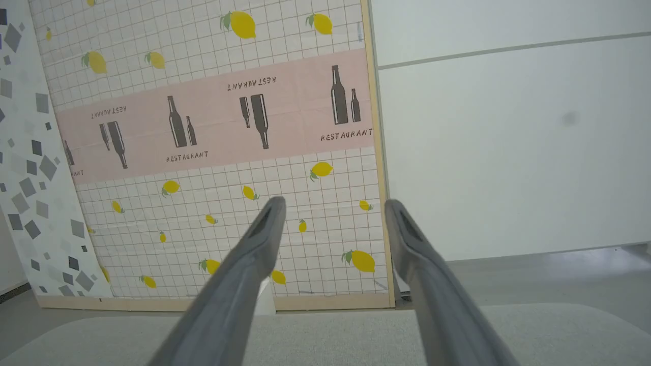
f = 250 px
[request] In this picture, how far from the camera is the spot at pixel column 575, row 275 (centimeters)? Roughly is fine. Use a full sentence.
[reply] The camera sees the spot at pixel column 575, row 275 at a depth of 95 cm.
[request] In this picture, how far from the camera is the pale wall at column 508, row 153 (centimeters)? Roughly is fine. Use a full sentence.
[reply] The camera sees the pale wall at column 508, row 153 at a depth of 93 cm.
[request] In this picture, how far from the camera is the screen at column 203, row 127 (centimeters)? Roughly is fine. Use a full sentence.
[reply] The camera sees the screen at column 203, row 127 at a depth of 90 cm.
